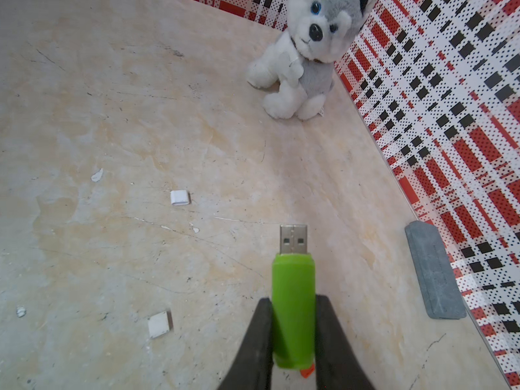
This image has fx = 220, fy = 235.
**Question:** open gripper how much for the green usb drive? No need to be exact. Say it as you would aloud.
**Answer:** two centimetres

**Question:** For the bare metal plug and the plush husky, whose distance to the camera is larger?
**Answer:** the plush husky

